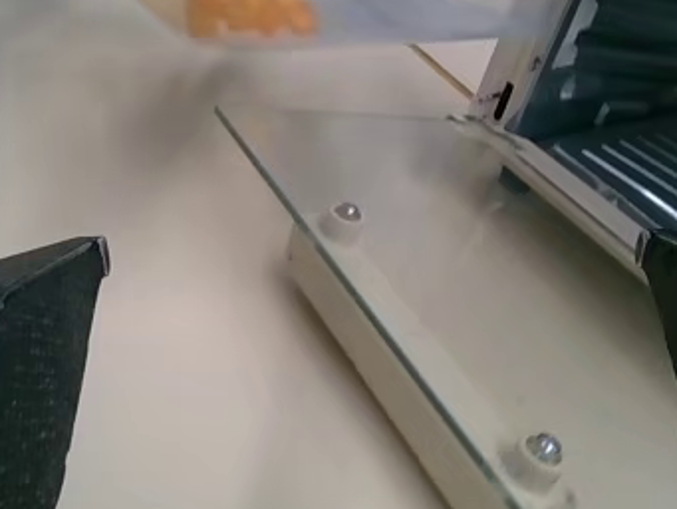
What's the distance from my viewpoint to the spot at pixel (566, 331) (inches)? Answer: roughly 11.5 inches
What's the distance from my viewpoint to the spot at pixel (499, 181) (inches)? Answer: roughly 15.2 inches
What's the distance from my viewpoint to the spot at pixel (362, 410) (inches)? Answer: roughly 9.2 inches
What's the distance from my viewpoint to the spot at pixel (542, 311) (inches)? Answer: roughly 11.8 inches
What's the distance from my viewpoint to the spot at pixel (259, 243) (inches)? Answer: roughly 11.5 inches
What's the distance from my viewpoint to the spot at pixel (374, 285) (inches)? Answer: roughly 9.5 inches
